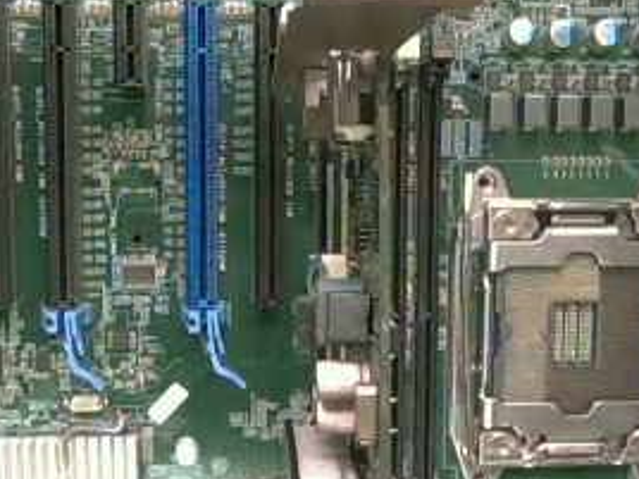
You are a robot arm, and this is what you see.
**camera to the CPU socket at column 571, row 322 distance pls**
About 293 mm.

**please estimate depth for the surface at column 473, row 306**
About 290 mm.

**Check whether the distance from the camera to the surface at column 3, row 32 is below 200 mm.**
No.

**What's the z-distance of the surface at column 77, row 380 from the camera?**
About 279 mm.

**Guess how far the surface at column 582, row 349 is from the lens.**
About 294 mm.

**what depth is the surface at column 34, row 406 at**
About 279 mm.

**What is the depth value of the surface at column 461, row 392?**
About 292 mm.

**Judging from the image, how far is the surface at column 34, row 406 from the CPU socket at column 571, row 322?**
About 166 mm.

